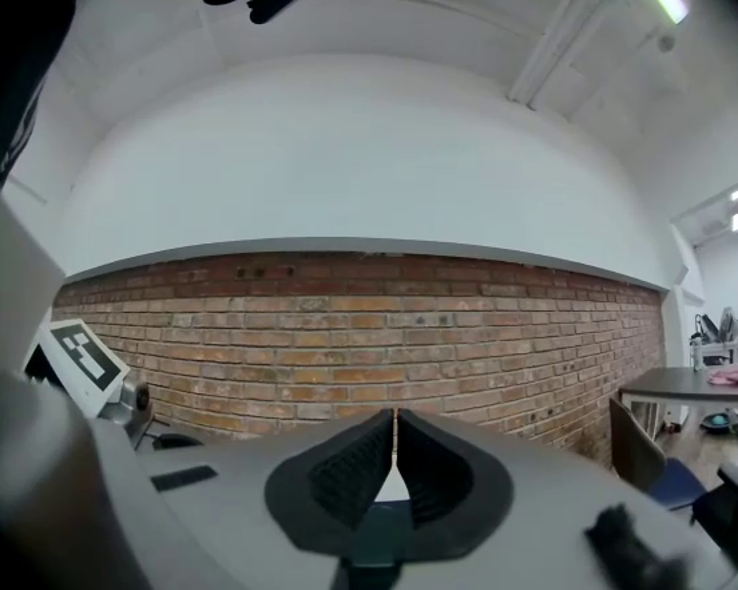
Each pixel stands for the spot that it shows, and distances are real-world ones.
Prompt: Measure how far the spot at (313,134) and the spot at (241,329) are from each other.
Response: 31.3 in

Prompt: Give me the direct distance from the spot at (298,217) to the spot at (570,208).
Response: 48.6 in

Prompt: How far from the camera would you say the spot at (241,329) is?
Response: 25.6 in

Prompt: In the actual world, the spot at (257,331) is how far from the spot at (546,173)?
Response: 59.4 in

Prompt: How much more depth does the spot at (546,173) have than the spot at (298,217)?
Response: 5.7 in

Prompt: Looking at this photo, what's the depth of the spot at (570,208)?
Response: 27.4 in

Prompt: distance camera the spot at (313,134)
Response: 28.0 in

